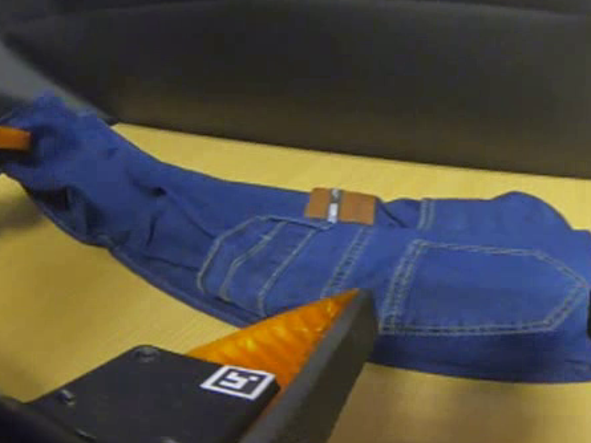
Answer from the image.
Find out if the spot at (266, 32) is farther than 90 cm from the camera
No
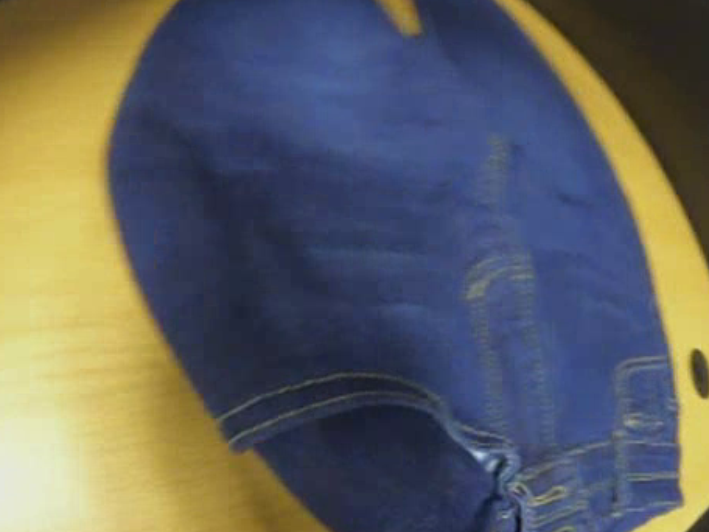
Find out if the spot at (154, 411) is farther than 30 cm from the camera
No
